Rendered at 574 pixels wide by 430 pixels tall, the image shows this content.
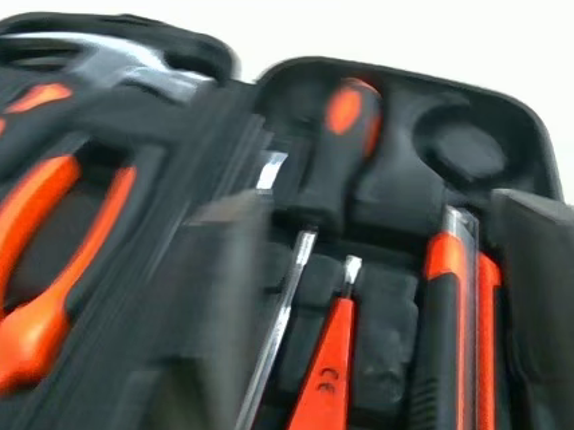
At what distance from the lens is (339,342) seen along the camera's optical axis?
0.566 ft

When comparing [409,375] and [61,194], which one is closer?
[409,375]

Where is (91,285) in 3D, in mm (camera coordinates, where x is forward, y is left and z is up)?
(179, 62, -23)

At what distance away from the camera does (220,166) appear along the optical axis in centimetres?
20.5

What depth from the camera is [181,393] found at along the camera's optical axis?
7.4 cm

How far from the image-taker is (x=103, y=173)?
215 millimetres

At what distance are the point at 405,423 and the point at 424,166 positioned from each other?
0.100m

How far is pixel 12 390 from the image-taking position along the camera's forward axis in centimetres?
16.2

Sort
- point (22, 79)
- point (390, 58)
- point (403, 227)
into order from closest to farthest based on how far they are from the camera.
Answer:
point (403, 227), point (22, 79), point (390, 58)

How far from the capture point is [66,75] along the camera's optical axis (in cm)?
24.1

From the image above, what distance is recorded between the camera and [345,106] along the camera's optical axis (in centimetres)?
23.2

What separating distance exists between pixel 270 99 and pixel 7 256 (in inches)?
4.63

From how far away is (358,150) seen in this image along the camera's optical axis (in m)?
0.219

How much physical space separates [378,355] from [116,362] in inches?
4.36

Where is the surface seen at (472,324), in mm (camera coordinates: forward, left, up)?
(174, -62, -37)

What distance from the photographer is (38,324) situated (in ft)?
0.557

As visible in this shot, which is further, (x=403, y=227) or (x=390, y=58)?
(x=390, y=58)

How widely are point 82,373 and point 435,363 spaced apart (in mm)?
105

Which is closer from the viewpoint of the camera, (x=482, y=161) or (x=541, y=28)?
(x=482, y=161)

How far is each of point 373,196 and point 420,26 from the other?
6.10 inches

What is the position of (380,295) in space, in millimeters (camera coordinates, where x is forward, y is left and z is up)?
(180, -32, -27)

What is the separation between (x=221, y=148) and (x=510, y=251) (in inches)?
5.33

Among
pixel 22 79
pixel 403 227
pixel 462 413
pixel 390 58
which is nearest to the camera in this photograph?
pixel 462 413
